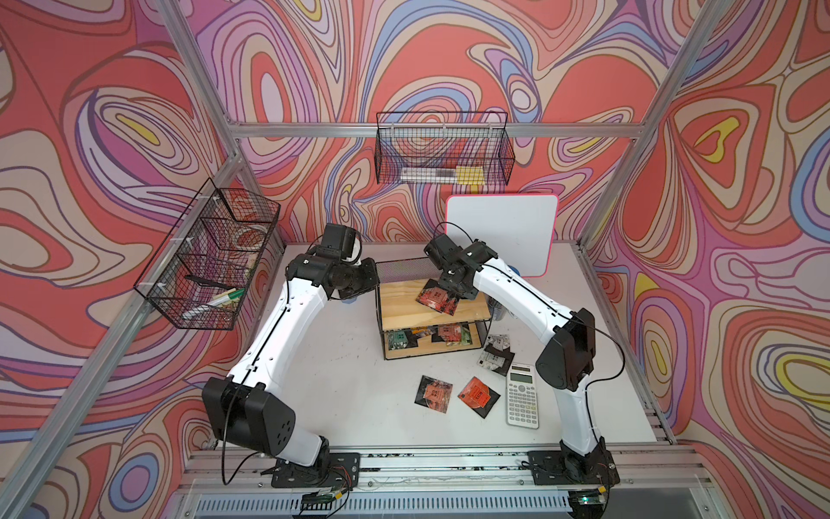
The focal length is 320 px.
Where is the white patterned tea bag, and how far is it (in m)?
(496, 355), 0.922 m
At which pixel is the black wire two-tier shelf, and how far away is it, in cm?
(410, 326), 80.3 cm
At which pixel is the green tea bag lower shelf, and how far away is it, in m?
(397, 339), 0.946 m
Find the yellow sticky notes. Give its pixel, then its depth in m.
(464, 172), 0.924 m
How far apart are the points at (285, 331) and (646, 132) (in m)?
1.067
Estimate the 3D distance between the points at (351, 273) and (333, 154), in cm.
51.7
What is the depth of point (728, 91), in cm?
68.2
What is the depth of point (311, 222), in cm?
119.0
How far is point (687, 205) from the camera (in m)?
0.783
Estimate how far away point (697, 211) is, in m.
0.755
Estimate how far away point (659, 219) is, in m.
0.874
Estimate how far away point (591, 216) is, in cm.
117.8
